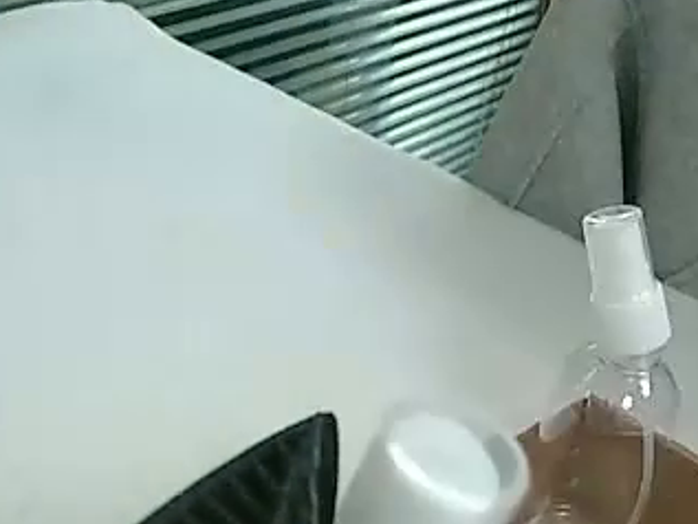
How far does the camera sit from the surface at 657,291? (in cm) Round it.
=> Roughly 29 centimetres.
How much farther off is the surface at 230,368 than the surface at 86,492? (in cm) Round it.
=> Roughly 7 centimetres.
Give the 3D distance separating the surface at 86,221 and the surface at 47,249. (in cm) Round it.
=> Roughly 3 centimetres.
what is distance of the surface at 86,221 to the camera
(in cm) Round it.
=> Roughly 54 centimetres.
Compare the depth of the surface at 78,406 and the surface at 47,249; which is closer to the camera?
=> The surface at 78,406.
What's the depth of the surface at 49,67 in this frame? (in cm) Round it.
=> Roughly 69 centimetres.
